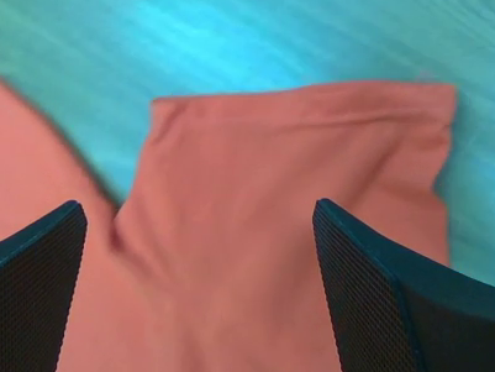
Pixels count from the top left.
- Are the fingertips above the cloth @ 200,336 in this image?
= yes
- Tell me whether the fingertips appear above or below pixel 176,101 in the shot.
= below
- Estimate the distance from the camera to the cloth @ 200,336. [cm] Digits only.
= 25.3
